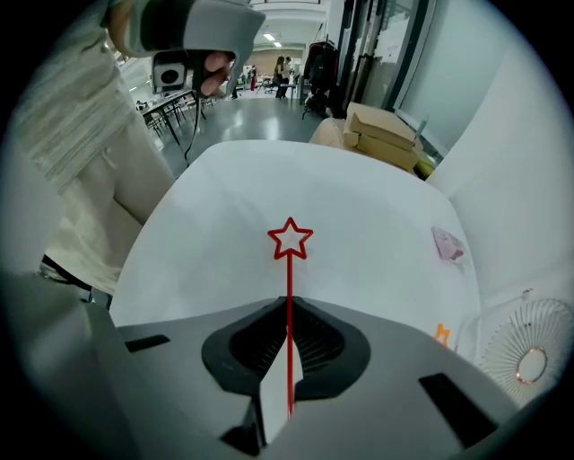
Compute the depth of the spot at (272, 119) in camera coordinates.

177.3 centimeters

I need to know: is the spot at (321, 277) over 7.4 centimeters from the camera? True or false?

true

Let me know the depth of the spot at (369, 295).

12.8 centimeters

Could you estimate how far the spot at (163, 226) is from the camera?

14.6 centimeters

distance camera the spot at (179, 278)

12.2 centimeters

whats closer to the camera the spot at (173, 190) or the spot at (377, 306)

the spot at (377, 306)

